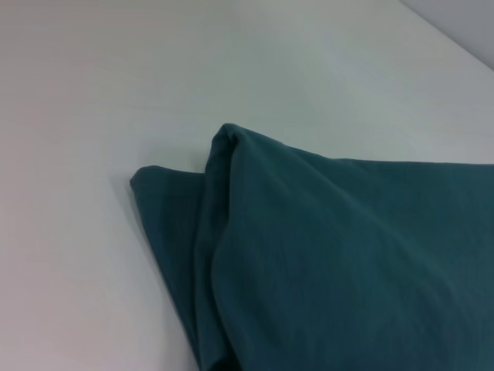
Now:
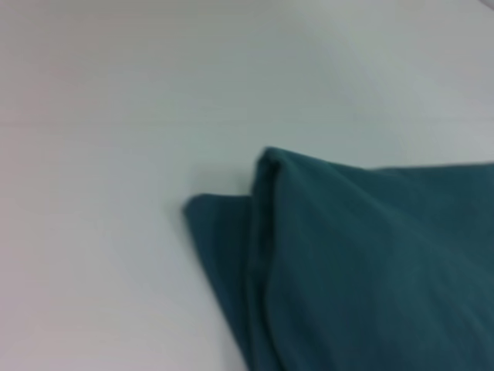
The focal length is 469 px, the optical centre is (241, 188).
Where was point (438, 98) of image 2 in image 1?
[387, 101]
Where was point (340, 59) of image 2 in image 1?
[292, 56]
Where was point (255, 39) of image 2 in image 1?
[205, 27]
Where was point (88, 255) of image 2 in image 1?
out of view
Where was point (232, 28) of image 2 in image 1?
[181, 14]
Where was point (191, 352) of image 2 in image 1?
[100, 350]
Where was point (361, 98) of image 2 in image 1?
[311, 94]
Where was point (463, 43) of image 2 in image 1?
[413, 54]
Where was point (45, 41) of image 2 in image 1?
out of view
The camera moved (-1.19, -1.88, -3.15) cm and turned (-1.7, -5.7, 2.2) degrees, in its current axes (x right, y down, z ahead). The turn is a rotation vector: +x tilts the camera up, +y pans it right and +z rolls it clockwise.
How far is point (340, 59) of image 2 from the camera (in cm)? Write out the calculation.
Same point in image 1: (292, 56)
Lens distortion: small
Corrected for the turn = (292, 56) rotated by (1.7, 5.7, -2.2) degrees = (335, 36)
Parallax in y = 36 - 59 = -23 px
Pixels from centre = 36 - 188 = -152 px
Depth = (focal length × move down - pixels from centre × move ahead) / parallax = (469 × (-1.88) - (-152) × (-3.15)) / (-23) = (-881.72 - 478.8) / (-23) = -1360.52 / (-23) = 59.2 cm
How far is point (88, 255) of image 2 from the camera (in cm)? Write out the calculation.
Same point in image 1: out of view, so can't triangulate
Depth ≈ 28.0 cm
